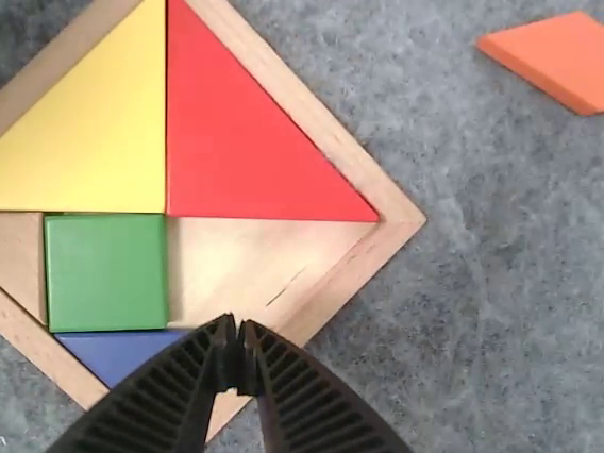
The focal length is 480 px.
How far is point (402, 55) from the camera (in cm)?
16.9
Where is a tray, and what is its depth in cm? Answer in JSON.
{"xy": [391, 218], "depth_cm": 16.5}
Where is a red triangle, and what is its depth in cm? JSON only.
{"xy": [244, 139], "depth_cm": 15.5}
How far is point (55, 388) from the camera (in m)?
0.162
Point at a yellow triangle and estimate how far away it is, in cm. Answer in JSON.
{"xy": [84, 139], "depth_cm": 15.0}
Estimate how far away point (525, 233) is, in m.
0.177
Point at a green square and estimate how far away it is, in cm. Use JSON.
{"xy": [105, 271], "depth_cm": 15.4}
